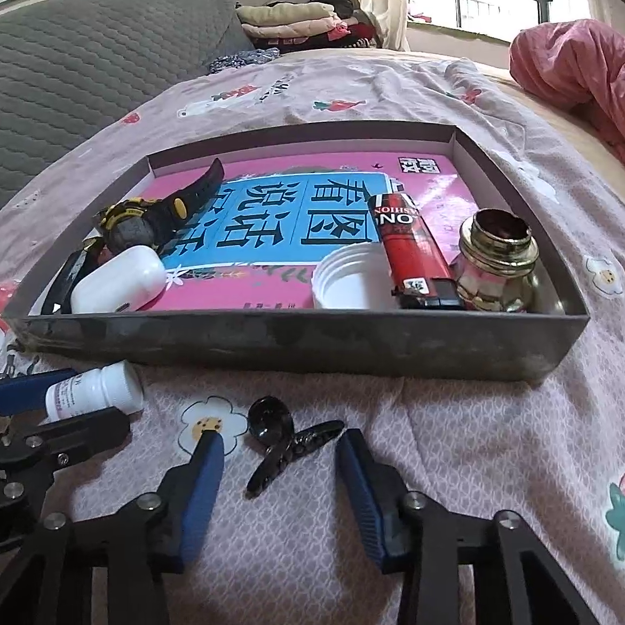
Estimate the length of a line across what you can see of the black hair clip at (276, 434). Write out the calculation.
Real size: about 2.7 cm
Edges: (253, 403), (296, 461)
Apparent size = sqrt((296 - 253)^2 + (461 - 403)^2) = 72 px
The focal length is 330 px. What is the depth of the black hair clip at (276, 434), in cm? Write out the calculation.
Distance from the camera = focal length * real size / apparent size = 330 * 2.7 / 72 = 12.4 cm
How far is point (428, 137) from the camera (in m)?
0.22
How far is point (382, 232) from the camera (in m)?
0.12
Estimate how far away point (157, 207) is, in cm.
17.0
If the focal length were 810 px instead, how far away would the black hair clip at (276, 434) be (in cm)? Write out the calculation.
Distance from the camera = focal length * real size / apparent size = 810 * 2.7 / 72 = 30.4 cm
